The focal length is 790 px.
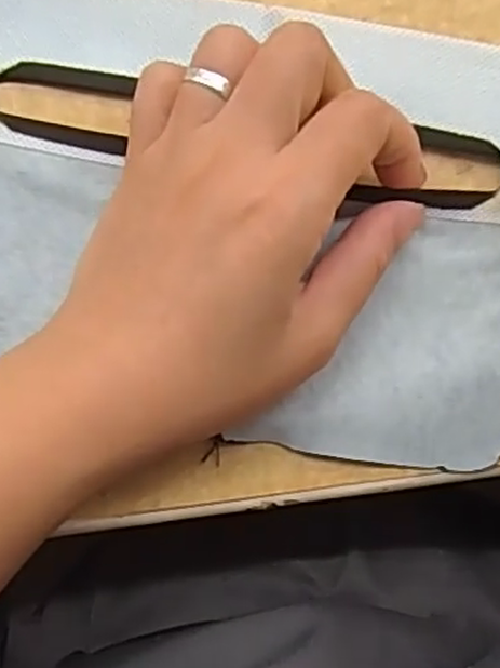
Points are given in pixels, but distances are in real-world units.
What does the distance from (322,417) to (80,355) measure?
0.258 ft

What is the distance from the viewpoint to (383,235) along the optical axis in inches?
9.10

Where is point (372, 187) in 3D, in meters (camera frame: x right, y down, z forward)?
(0.036, -0.044, 0.240)

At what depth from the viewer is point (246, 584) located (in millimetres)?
323

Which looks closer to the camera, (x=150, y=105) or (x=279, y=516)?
(x=150, y=105)

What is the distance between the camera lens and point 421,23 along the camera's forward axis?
24.7 cm

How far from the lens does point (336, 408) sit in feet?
0.794

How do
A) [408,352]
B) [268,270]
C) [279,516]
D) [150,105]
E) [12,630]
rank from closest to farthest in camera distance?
[268,270] < [150,105] < [408,352] < [279,516] < [12,630]

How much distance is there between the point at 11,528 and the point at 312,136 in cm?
12.7

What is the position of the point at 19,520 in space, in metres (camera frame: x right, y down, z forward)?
(-0.060, 0.049, 0.201)

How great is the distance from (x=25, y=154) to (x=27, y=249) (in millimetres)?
29

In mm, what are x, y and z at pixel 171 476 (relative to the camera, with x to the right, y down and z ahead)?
(-25, 45, 246)

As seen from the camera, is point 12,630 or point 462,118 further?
point 12,630

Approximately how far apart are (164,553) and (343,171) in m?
0.194

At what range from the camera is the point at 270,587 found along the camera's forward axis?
322mm

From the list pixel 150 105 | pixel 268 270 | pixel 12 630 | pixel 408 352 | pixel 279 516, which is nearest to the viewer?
pixel 268 270

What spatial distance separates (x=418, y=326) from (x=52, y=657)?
0.224 meters

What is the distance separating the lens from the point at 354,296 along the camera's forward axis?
0.227m

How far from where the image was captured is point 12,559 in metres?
0.213

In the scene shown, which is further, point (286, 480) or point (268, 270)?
point (286, 480)

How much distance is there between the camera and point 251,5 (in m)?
0.242

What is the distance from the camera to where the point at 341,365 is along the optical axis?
24.5cm

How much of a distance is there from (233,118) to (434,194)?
0.238ft
